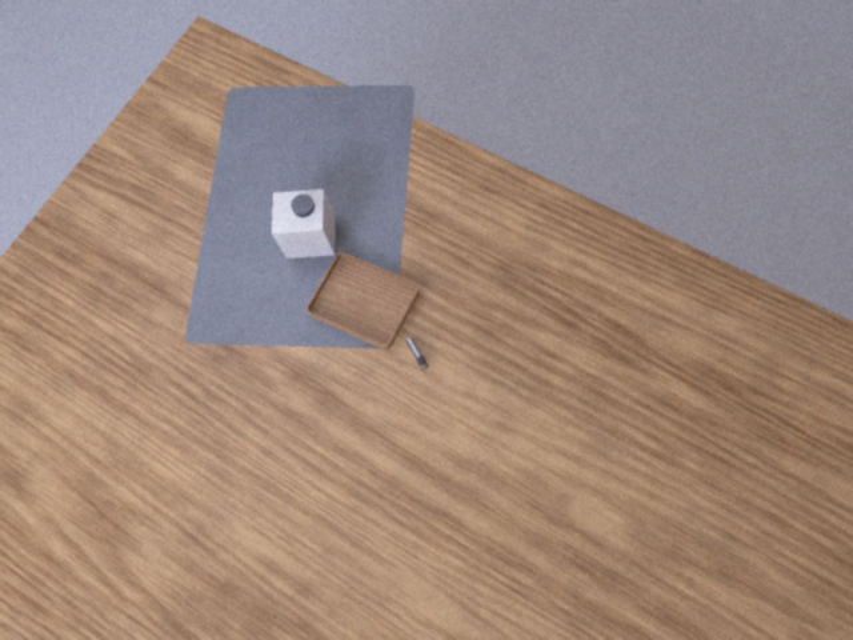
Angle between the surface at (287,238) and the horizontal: 88 deg
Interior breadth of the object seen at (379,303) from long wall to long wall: 90 millimeters
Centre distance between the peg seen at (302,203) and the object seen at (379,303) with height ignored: 123 millimeters
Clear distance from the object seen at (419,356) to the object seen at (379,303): 15 millimeters
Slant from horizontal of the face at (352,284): 0 deg
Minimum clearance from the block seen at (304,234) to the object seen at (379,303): 9 millimeters
